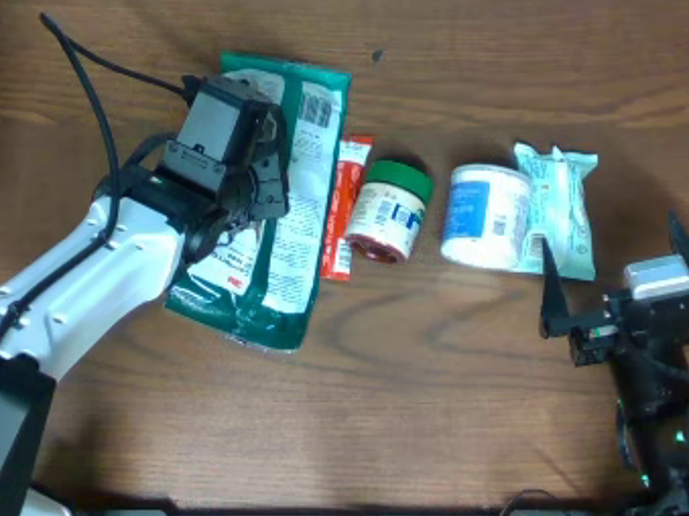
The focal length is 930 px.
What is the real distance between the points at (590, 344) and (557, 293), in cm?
4.6
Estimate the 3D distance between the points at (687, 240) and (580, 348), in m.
0.12
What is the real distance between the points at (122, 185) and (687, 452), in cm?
41.1
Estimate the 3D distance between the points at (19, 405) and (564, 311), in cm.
43.4
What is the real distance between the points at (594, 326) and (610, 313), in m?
0.02
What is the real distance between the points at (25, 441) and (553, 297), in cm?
43.0
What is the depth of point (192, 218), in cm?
61.9
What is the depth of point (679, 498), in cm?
62.4
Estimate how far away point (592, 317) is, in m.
0.70
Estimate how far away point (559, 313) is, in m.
0.71
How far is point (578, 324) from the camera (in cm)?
70.1
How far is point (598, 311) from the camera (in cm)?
70.2
